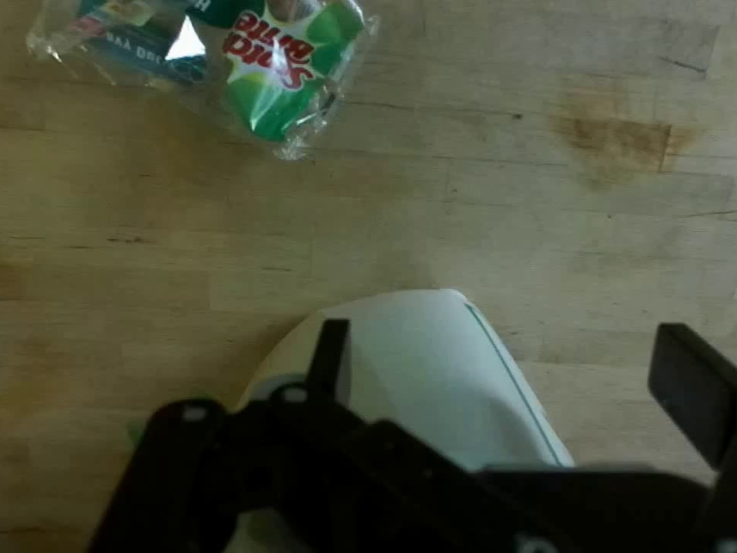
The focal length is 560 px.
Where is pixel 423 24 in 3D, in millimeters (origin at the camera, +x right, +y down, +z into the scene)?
(25, -116, 259)

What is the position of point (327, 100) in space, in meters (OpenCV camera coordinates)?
(-0.019, -0.081, 0.261)

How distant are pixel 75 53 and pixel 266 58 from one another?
0.305 ft

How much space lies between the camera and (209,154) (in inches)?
11.20

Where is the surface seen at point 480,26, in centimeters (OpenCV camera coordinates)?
(5.2, -11.6, 25.9)

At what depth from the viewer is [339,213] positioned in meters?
0.295

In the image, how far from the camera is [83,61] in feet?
0.883

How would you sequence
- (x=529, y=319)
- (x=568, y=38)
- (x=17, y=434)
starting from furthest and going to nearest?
(x=17, y=434) > (x=529, y=319) > (x=568, y=38)

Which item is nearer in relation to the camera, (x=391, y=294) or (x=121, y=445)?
(x=391, y=294)

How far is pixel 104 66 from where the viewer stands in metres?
0.269

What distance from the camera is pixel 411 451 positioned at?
0.090 meters

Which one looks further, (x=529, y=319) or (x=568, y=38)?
(x=529, y=319)

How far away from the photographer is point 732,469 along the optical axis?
84 mm

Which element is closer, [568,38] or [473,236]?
[568,38]

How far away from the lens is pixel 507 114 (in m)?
0.274

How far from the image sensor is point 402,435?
9.5 cm

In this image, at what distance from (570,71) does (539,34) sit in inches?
0.93

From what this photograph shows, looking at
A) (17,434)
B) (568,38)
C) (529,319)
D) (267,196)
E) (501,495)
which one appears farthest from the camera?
(17,434)

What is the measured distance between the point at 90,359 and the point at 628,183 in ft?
1.027

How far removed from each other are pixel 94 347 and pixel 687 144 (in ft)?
1.109

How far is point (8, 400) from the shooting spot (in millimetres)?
344

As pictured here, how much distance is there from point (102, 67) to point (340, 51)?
0.369 feet

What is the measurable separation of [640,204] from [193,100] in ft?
0.755
